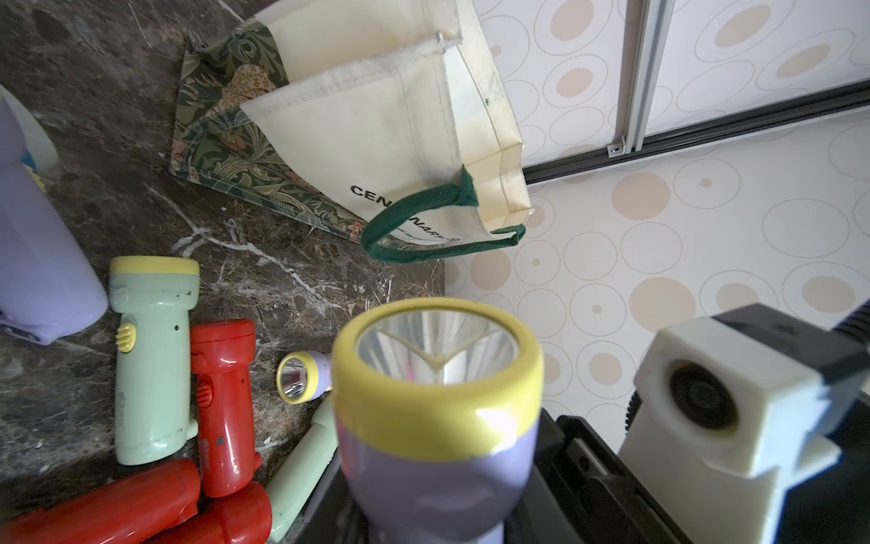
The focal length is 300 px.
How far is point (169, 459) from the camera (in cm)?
22.0
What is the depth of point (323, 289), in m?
0.373
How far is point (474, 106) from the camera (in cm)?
41.3
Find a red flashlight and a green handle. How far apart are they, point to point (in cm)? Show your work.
Red flashlight: at (221, 341), depth ≈ 22.4 cm
Green handle: at (445, 195), depth ≈ 20.2 cm
Offset in the image plane ≈ 18.9 cm
Depth offset = 22.4 - 20.2 = 2.2 cm
Distance = √(offset in the image plane² + depth offset²) = √(18.9² + 2.2²) = 19.0 cm
